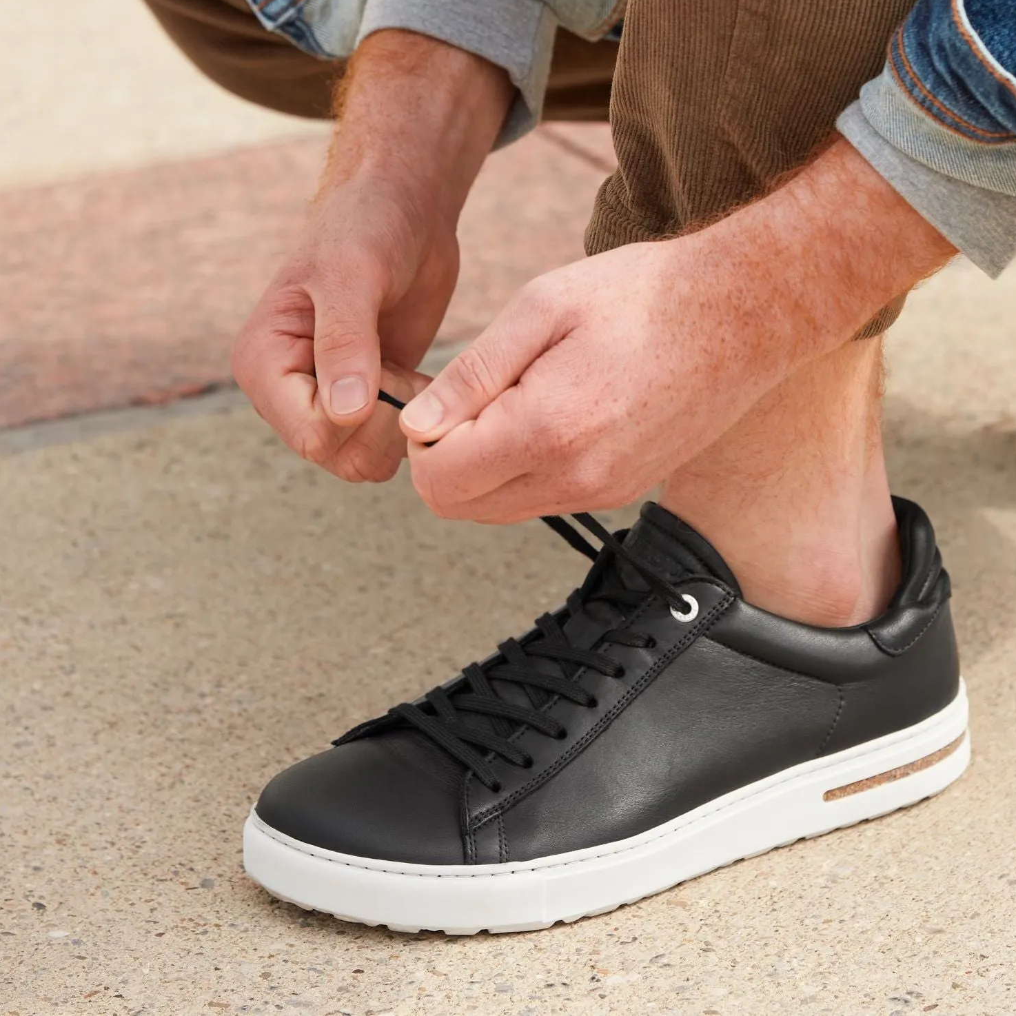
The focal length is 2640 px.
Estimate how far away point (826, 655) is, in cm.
97.4
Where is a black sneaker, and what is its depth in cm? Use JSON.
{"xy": [620, 746], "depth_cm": 94.9}
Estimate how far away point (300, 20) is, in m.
1.182
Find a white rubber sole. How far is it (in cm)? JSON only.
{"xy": [631, 858], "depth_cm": 93.7}
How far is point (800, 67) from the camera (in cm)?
90.6
